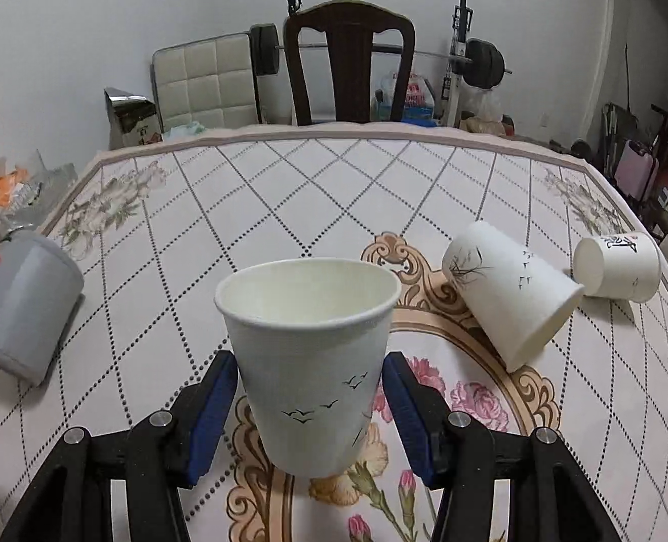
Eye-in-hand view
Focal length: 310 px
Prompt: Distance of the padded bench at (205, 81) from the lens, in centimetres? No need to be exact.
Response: Its depth is about 93 cm.

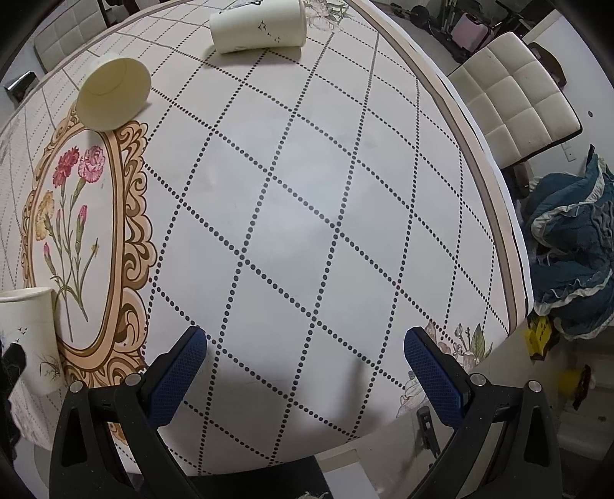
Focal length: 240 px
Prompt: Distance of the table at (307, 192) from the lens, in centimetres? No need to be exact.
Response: Its depth is about 16 cm.

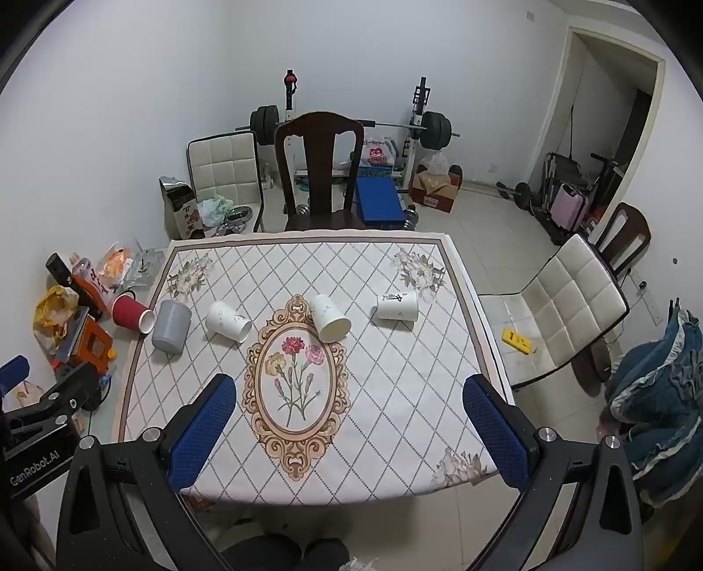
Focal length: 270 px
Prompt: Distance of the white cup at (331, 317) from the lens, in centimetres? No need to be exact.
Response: Its depth is about 54 cm.

